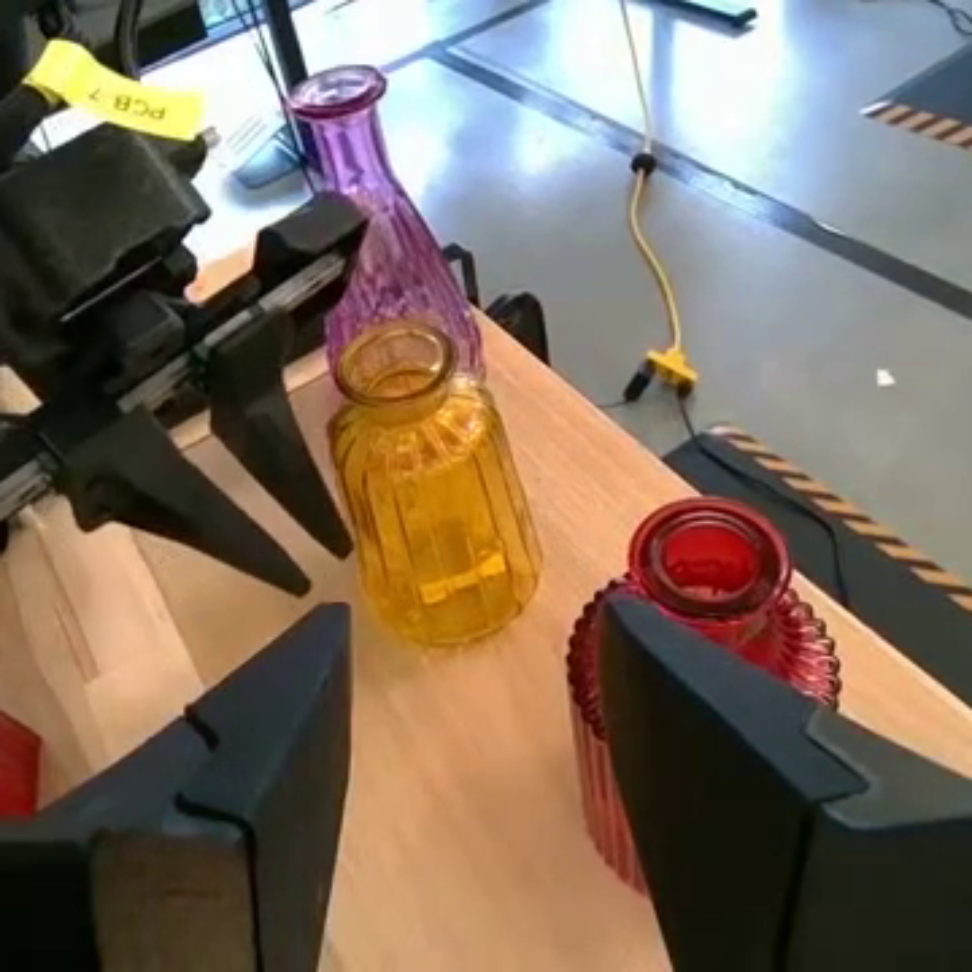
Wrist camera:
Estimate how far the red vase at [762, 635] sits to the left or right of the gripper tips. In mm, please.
64 millimetres to the right.
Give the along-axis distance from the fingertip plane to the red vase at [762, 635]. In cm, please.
6.1 centimetres.
